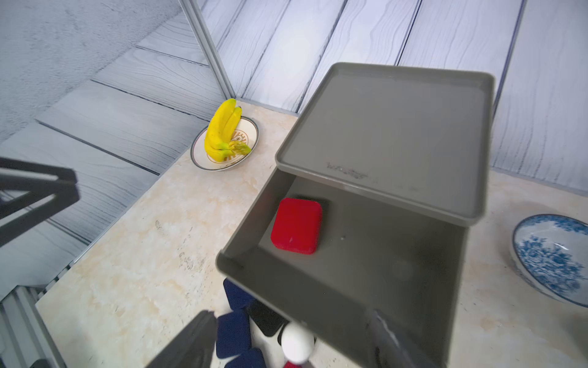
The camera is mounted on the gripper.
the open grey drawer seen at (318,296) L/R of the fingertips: right
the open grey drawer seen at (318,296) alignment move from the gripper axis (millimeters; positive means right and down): [28, 96]
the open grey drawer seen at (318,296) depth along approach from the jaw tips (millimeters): 86
